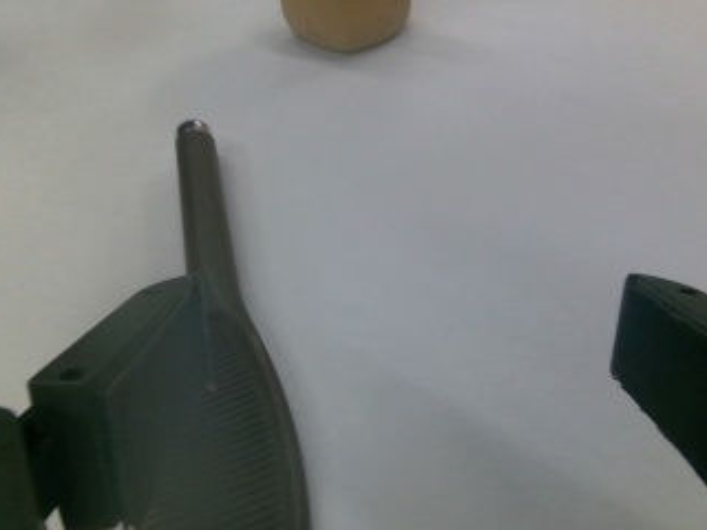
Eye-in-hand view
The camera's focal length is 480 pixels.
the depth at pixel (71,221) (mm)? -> Roughly 233 mm
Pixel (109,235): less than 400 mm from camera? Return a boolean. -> True
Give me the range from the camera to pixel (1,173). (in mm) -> Roughly 267 mm
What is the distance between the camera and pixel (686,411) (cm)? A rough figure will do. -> Roughly 8 cm
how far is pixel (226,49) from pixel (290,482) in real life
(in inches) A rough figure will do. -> Roughly 11 in
